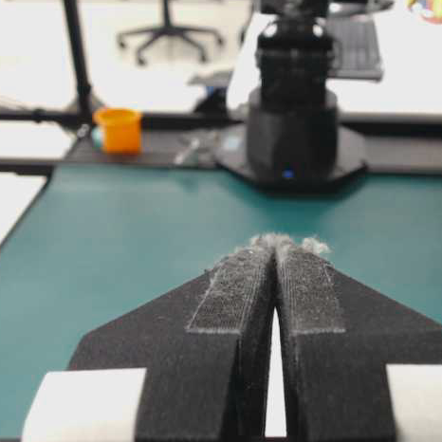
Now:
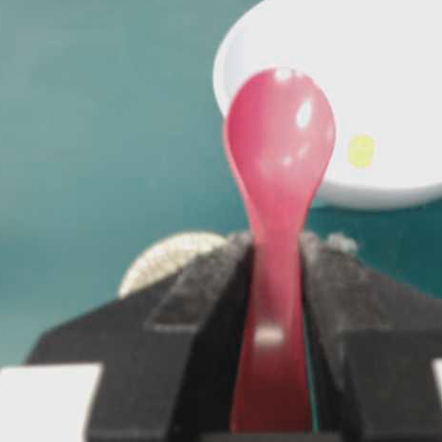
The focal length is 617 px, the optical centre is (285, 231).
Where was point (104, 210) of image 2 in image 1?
out of view
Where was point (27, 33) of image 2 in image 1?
[65, 311]
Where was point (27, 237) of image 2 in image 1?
out of view
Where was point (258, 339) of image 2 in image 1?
out of view
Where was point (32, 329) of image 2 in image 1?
out of view
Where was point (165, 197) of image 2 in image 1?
out of view
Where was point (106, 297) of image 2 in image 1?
out of view
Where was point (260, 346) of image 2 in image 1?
out of view
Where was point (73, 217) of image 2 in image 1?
out of view
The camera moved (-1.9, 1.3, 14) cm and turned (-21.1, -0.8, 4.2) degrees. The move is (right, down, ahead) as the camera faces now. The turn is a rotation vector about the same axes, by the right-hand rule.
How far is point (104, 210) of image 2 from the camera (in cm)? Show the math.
In image 1: out of view, so can't triangulate
Depth: about 32.3 cm
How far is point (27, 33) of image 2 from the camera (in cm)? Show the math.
In image 1: (65, 311)
Lens distortion: small
With the camera's turn undone = (65, 311) rotated by (21.1, 0.8, -4.2) degrees = (69, 97)
Parallax in y = 97 - 33 = 64 px
Pixels from centre = 97 - 231 = -134 px
Depth = (focal length * move down - pixels from centre * move ahead) / parallax = (617 * 1.3 - (-134) * 14) / 64 = (802.1 - (-1876)) / 64 = 2678.1 / 64 = 41.8 cm
